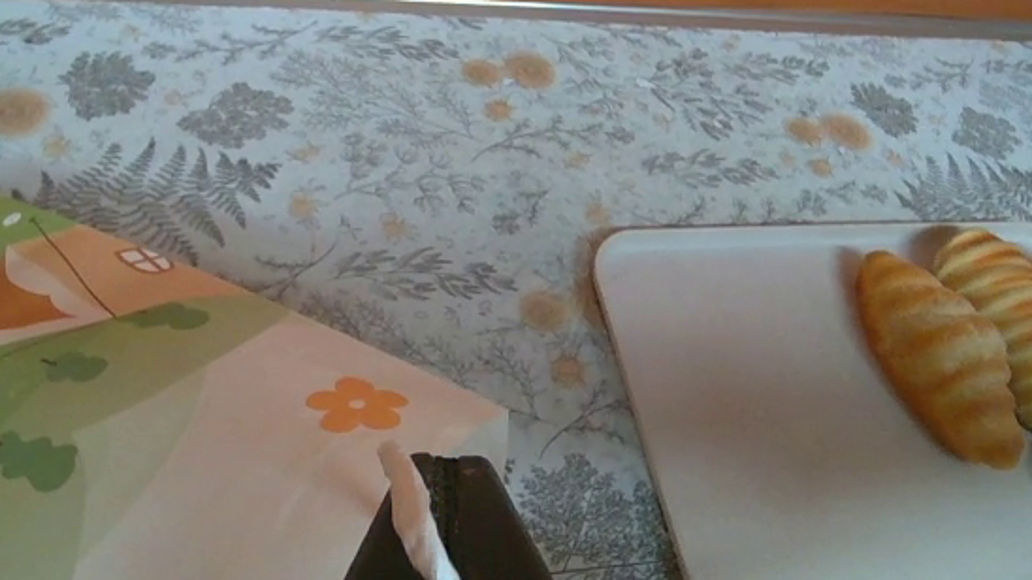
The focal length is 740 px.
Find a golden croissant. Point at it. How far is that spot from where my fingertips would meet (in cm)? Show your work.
Where the fingertips would meet: at (443, 490), depth ≈ 9.6 cm
Golden croissant: at (938, 351), depth ≈ 41.8 cm
Ahead = object depth − fingertip depth = 41.8 − 9.6 = 32.2 cm
Right of the fingertips ≈ 29.1 cm
Down from the fingertips ≈ 3.3 cm
Distance = √(ahead² + right² + down²) = √(32.2² + 29.1² + 3.3²) = 43.5 cm
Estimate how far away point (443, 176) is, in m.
0.486
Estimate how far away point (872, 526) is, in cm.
39.0
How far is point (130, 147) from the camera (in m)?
0.457
